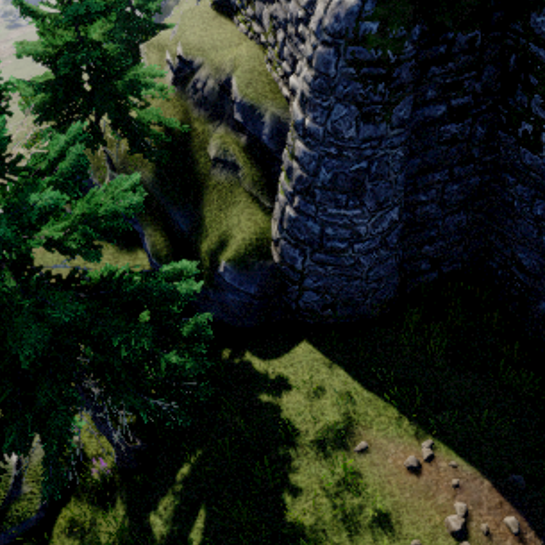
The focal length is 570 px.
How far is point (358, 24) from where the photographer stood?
1126 cm

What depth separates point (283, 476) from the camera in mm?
12604

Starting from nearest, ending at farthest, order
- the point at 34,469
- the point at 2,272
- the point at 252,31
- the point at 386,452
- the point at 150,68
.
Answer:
1. the point at 2,272
2. the point at 386,452
3. the point at 34,469
4. the point at 150,68
5. the point at 252,31

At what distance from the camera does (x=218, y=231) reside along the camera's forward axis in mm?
16284

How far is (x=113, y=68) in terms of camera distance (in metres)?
15.4

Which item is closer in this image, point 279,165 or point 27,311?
point 27,311

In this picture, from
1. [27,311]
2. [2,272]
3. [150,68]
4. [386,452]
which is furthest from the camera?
[150,68]

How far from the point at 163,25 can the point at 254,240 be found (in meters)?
22.2

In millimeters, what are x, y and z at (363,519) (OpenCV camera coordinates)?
(1613, 4438, 11699)

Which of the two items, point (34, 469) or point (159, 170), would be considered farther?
point (159, 170)

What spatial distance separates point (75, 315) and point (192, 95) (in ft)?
40.9

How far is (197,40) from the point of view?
18.4 m

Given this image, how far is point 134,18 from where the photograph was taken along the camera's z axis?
1214 inches

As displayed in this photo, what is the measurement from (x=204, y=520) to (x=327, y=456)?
110 inches

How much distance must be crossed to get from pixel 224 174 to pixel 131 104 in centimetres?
386

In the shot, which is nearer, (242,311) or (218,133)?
(242,311)

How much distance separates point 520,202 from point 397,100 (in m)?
4.30

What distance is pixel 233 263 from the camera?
1530 cm

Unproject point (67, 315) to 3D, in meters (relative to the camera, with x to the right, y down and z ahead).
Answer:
(-2.68, 0.51, 7.38)

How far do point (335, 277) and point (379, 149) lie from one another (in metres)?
3.48

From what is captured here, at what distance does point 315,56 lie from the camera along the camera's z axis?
12.1 metres

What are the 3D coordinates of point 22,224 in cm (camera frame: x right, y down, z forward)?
(-337, -67, 741)

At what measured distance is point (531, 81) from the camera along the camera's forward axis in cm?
1246
